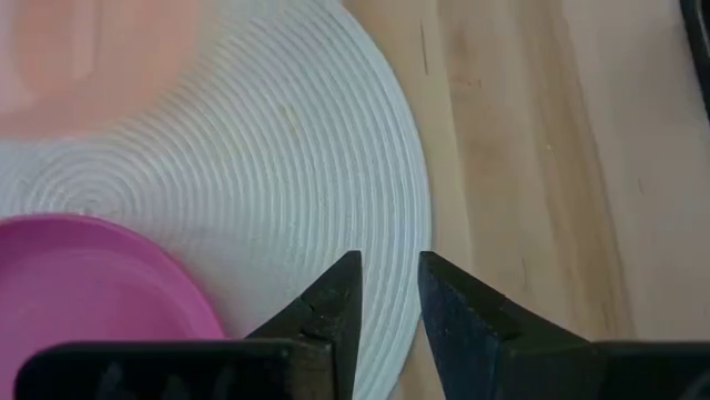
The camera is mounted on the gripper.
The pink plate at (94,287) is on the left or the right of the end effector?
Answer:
Left
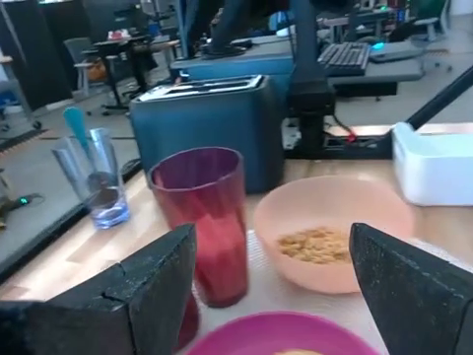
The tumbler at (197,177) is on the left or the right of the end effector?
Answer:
Left
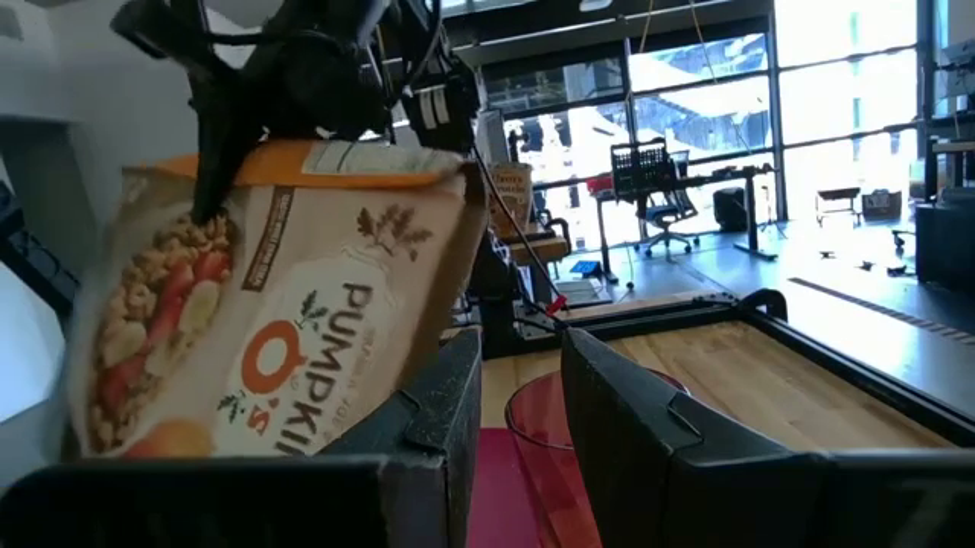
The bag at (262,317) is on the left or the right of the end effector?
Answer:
Left
